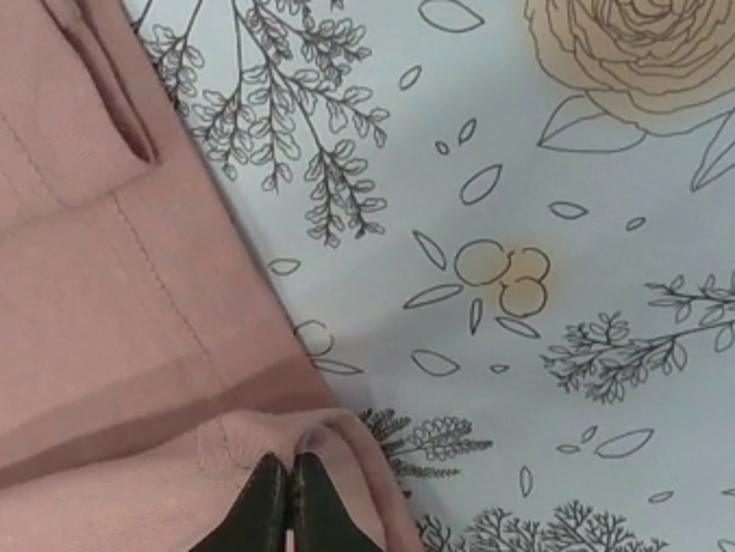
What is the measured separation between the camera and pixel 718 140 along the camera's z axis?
13.7 cm

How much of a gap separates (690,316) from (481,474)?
51mm

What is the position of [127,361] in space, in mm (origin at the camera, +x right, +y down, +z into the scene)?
(-51, 18, 178)

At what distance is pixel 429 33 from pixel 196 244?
0.058 m

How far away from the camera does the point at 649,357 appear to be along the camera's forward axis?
0.506 ft

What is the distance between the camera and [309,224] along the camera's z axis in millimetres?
158

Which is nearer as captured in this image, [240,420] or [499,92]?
[499,92]

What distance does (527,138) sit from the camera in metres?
0.143

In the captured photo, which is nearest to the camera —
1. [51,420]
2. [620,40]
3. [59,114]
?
[620,40]

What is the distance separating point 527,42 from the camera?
13.7 centimetres

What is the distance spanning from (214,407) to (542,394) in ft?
0.220

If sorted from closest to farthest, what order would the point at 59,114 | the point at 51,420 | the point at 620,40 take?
1. the point at 620,40
2. the point at 59,114
3. the point at 51,420

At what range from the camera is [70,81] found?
15.4cm

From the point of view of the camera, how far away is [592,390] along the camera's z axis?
15.9 centimetres

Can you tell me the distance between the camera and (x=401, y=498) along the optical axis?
0.579ft

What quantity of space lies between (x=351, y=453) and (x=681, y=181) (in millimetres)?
77

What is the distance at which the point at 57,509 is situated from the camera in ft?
0.595

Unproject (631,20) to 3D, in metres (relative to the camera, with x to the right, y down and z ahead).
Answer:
(0.039, -0.037, 0.133)

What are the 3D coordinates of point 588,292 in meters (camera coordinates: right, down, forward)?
(0.038, 0.003, 0.152)

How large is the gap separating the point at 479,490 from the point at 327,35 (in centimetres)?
9.3

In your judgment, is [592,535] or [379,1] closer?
[379,1]

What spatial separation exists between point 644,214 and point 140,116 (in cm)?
8.9

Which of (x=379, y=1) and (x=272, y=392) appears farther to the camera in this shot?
(x=272, y=392)
